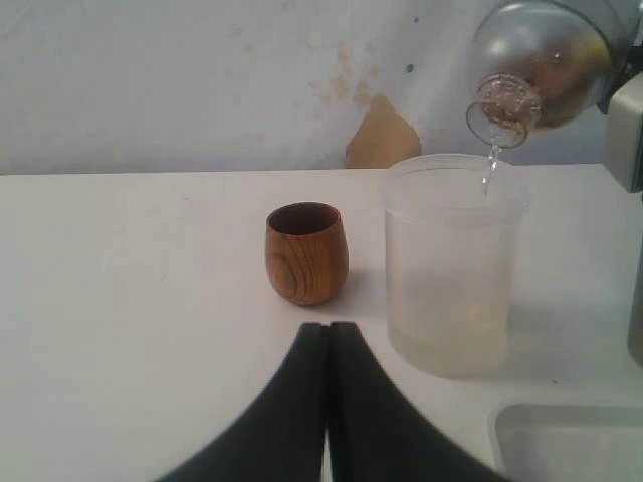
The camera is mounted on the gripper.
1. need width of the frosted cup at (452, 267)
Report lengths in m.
0.085 metres
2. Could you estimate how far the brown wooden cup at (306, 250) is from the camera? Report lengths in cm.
40.2 centimetres
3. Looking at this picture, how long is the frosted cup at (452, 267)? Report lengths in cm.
16.4 centimetres
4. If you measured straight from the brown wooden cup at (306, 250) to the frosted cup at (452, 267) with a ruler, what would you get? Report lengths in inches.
5.0 inches
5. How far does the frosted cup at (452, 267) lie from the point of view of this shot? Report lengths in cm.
31.8 centimetres
